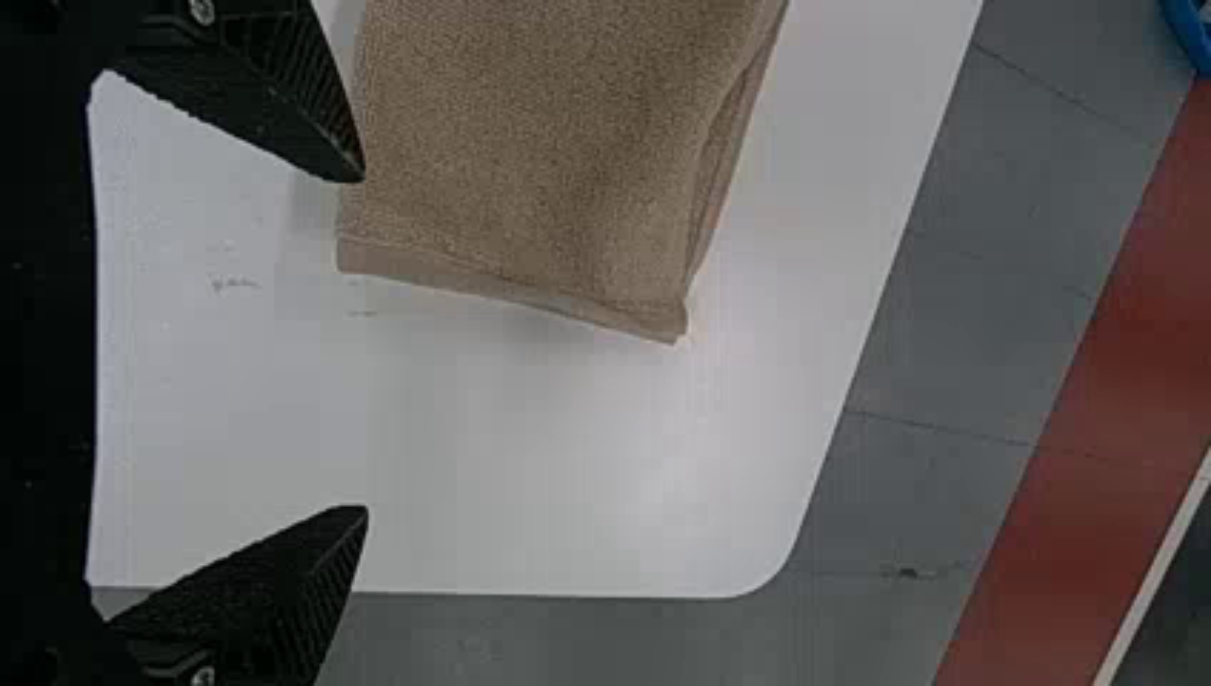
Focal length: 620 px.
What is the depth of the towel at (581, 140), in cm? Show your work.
Actual size ≈ 16.3 cm
Opposite edges: (354, 91), (728, 172)
Apparent size = √((728 - 354)² + (172 - 91)²) = 383 px
Distance from the camera = focal length · actual size / apparent size = 620 · 16.3 / 383 = 26.4 cm
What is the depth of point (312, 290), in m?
0.253
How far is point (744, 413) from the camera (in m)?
0.342
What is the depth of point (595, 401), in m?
0.310
